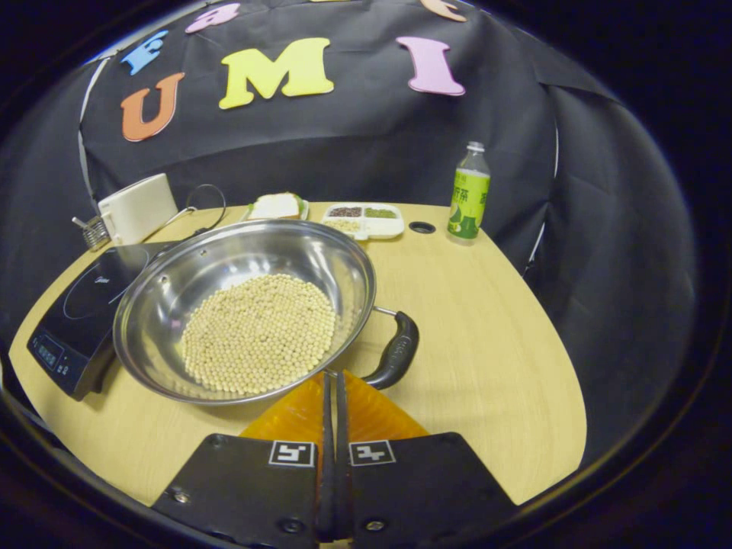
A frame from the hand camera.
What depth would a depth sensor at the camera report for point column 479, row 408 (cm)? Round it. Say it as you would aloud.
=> eighteen centimetres
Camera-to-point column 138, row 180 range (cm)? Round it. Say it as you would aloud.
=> fifty-three centimetres
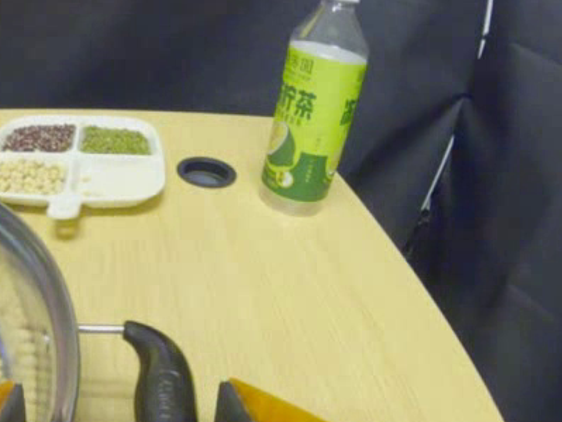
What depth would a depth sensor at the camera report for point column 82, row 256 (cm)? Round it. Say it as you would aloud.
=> twenty-eight centimetres
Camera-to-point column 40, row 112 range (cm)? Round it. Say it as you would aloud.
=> forty-five centimetres
